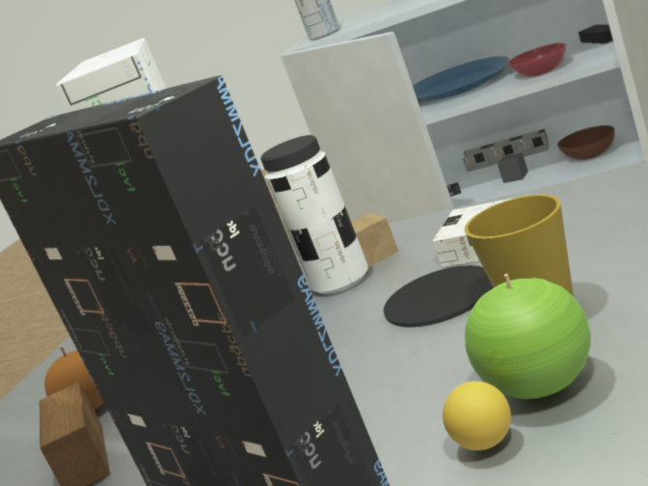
Looking at the coaster at (437, 296) and the block at (374, 237), the camera sits closer to the coaster.
Measured from the camera, the farther of the spot at (251, 222) and the jar at (314, 214) is the jar at (314, 214).
Ranking the spot at (226, 270) and the spot at (546, 260) by depth, the farther comes out as the spot at (546, 260).
The camera sees the spot at (531, 249) at a depth of 674 mm.
In this photo, of the spot at (187, 137) and the spot at (619, 94), the more distant one is the spot at (619, 94).
Measured from the camera, the spot at (284, 213) is 893 mm away.
